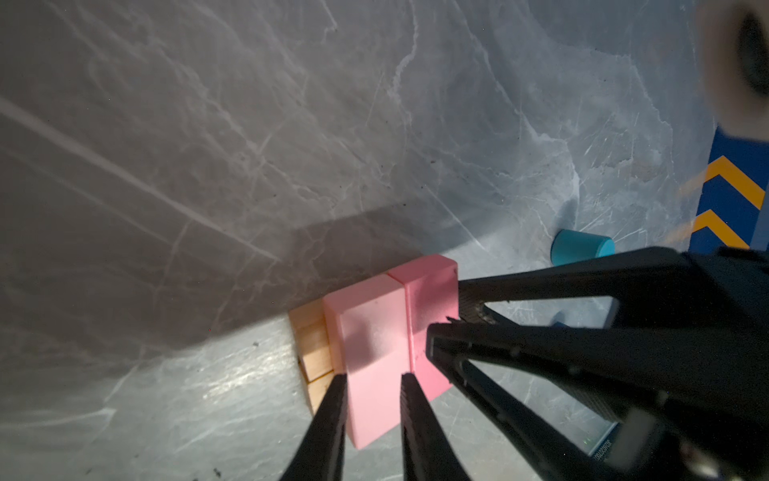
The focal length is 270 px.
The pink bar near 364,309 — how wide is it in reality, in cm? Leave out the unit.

3.1

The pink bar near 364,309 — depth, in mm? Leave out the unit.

98

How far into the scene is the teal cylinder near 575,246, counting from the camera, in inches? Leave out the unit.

7.9

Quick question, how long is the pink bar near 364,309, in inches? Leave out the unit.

2.4

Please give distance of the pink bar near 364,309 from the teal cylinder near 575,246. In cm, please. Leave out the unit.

18.5

